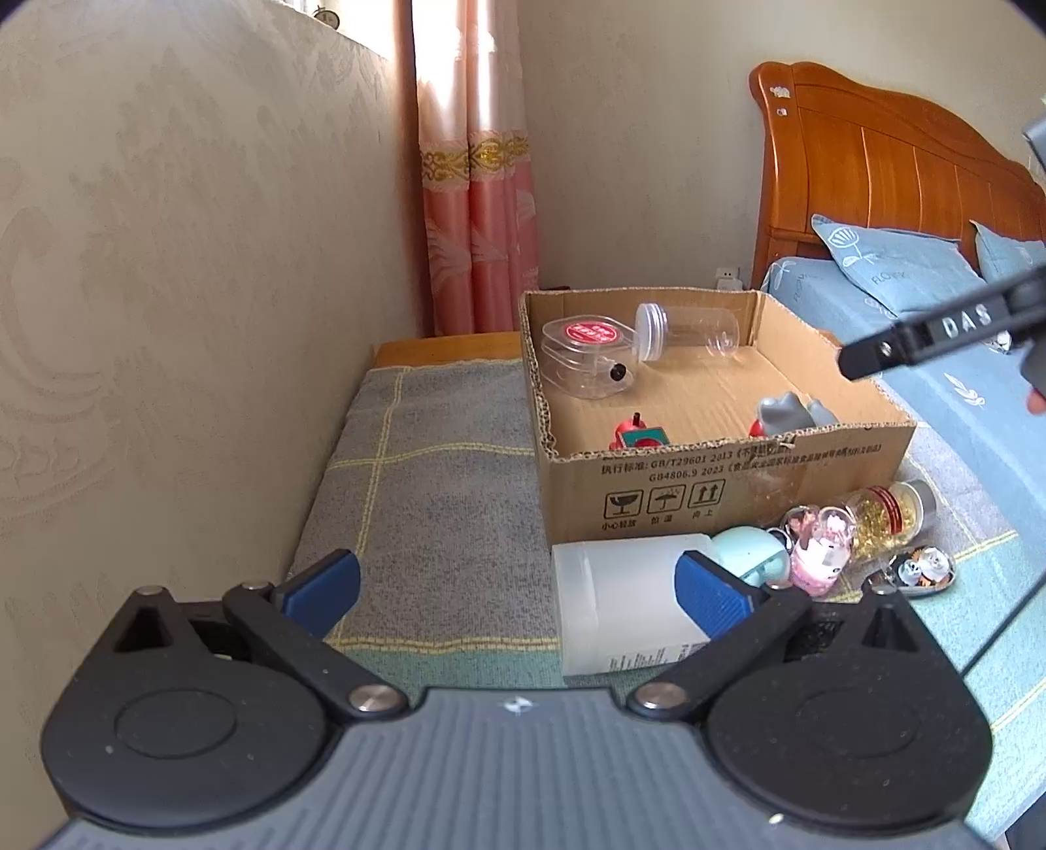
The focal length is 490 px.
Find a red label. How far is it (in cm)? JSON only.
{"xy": [582, 331], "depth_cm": 39.6}
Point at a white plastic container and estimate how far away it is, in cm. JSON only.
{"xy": [619, 615], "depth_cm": 20.4}
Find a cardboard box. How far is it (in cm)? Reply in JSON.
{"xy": [717, 476], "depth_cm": 24.8}
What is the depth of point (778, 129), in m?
1.025
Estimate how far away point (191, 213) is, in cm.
18.1
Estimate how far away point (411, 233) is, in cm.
72.1
